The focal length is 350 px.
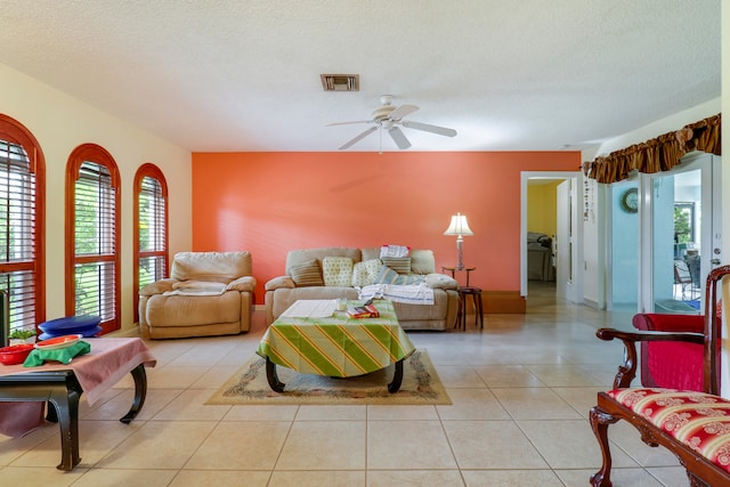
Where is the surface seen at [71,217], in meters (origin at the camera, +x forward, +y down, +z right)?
(3.18, -0.24, -2.70)

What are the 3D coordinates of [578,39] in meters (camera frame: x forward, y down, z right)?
(2.24, -1.32, 1.38)

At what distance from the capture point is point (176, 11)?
77.3 inches

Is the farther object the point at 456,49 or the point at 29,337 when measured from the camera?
the point at 456,49

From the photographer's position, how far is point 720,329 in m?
1.61

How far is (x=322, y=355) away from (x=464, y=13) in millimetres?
2318

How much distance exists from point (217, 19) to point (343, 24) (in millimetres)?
742

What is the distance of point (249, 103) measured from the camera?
130 inches

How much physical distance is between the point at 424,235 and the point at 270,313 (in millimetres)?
2499

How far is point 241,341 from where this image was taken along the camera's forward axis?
3.76 m

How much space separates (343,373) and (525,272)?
152 inches

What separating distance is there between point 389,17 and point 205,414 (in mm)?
2661

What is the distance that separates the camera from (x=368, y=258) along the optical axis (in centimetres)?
476

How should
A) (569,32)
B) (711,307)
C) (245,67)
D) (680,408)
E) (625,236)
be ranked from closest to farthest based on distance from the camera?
(680,408), (711,307), (569,32), (245,67), (625,236)

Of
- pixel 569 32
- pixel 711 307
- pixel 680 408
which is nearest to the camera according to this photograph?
pixel 680 408

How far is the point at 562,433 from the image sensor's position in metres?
1.95

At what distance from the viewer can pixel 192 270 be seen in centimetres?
442

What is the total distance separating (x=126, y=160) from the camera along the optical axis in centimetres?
391

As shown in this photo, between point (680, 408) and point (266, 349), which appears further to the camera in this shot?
point (266, 349)

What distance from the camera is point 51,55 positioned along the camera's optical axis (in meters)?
2.45

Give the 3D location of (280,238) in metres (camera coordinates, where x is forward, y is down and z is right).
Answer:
(5.24, -0.07, -1.29)

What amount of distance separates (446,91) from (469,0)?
1155mm

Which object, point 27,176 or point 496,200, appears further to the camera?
point 496,200
